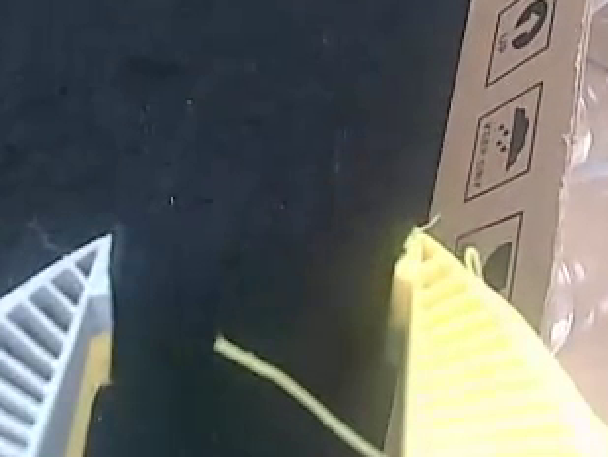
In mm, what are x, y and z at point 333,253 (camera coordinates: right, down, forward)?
(6, 5, 201)

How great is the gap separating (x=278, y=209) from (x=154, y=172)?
2.9 centimetres

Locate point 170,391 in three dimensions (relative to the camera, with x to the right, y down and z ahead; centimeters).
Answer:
(-2.6, 3.2, 17.8)

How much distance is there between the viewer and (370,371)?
0.198 m

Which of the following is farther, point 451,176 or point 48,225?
point 451,176

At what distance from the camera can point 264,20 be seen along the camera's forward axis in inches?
8.17

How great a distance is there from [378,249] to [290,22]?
0.188ft

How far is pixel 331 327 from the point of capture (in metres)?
0.197

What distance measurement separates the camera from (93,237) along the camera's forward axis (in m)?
0.178

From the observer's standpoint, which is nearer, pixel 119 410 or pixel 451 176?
pixel 119 410

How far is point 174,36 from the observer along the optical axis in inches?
7.72

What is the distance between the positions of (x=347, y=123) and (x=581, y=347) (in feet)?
0.239

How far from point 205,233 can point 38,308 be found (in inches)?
2.94

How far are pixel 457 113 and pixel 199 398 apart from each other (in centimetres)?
9.2

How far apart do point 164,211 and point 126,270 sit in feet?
0.049

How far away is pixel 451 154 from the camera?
0.697 feet

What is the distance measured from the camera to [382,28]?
222 millimetres

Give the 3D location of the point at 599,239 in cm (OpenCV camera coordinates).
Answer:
(7.3, 0.2, 23.3)

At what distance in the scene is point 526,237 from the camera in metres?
0.155

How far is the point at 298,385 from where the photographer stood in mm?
190
